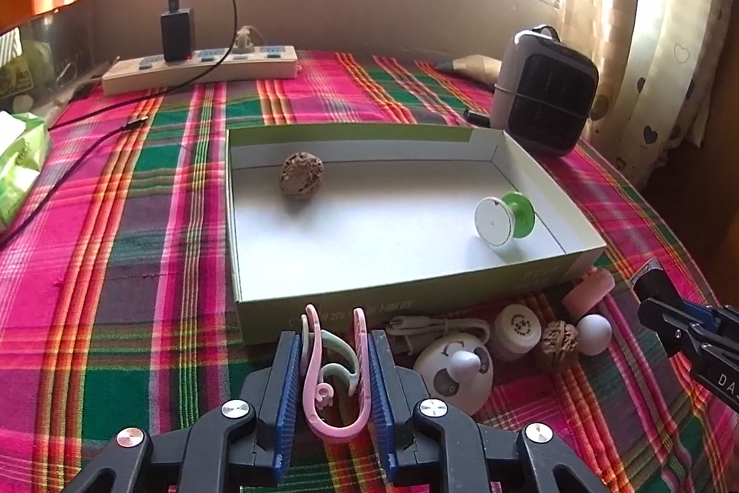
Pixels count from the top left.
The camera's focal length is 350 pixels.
[request] Cropping slivers off the image's upper edge, which object is lost sooner, the brown pitted walnut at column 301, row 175 or the pink clip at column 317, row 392?
[reply] the brown pitted walnut
[request] Suppose a person claims the brown pitted walnut is closer to the lens than the pink clip. Is that person wrong or right?
[reply] wrong
